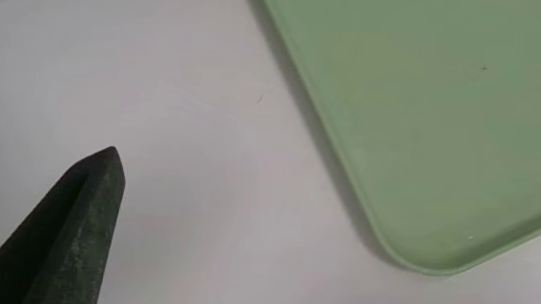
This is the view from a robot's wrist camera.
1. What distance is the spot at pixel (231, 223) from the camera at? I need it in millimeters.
About 311 mm.
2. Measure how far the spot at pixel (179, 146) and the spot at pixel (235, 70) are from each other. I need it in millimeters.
Around 49 mm, point to point.
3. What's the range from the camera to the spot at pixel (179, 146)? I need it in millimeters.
The spot at pixel (179, 146) sits about 318 mm away.
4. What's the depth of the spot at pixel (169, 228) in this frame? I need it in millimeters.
I'd say 313 mm.
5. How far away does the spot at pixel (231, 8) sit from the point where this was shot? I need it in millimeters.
Around 325 mm.
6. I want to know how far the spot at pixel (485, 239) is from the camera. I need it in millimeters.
It's roughly 302 mm from the lens.
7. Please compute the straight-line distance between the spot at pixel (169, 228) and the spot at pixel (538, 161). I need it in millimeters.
Close to 191 mm.
